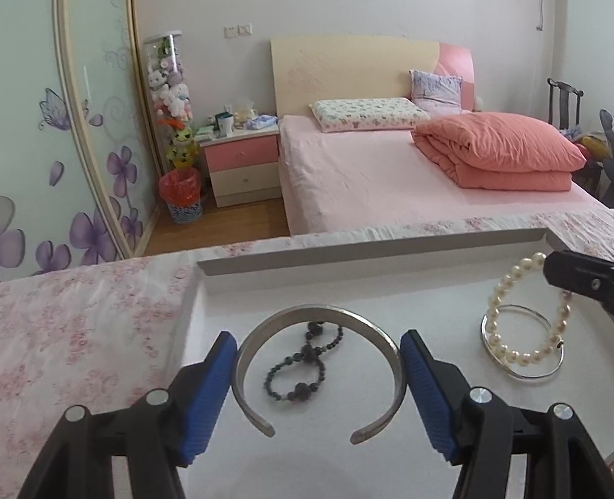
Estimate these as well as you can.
Is point column 354, row 214 farther from the camera than point column 415, row 443, or is it the other way around? point column 354, row 214
distance camera point column 214, row 401
Report lengths in mm. No need to be exact. Spell it out. eighty-four millimetres
Does point column 442, row 370 or point column 112, row 85 sit farther from the camera? point column 112, row 85
Give me the range from the camera to point column 391, row 460. Report lengths in mm. No need to be exact. Spell it out. one hundred twenty-eight millimetres
How long would a straight line from point column 342, row 131 to point column 442, row 370 be? Report lengths in mm. No need to be exact. Spell it out. one thousand six hundred fifty-three millimetres
Please tell me the depth of point column 342, row 131 as seen from the camera. Report lengths in mm. No need to be exact. Spell it out. one thousand five hundred seventy-eight millimetres
